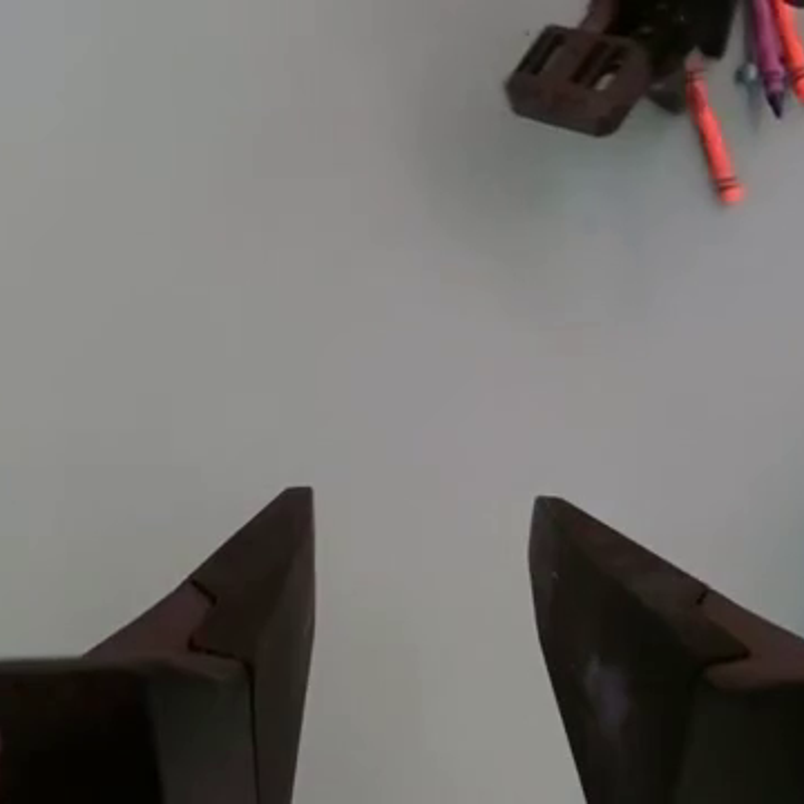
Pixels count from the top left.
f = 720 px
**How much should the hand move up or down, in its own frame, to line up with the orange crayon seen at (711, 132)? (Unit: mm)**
Up 57 millimeters

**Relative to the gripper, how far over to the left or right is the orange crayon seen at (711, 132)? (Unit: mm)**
Right 178 millimeters

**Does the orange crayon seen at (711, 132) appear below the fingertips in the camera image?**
No

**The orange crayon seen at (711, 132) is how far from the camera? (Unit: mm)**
374 millimeters

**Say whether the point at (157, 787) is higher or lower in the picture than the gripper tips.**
Lower

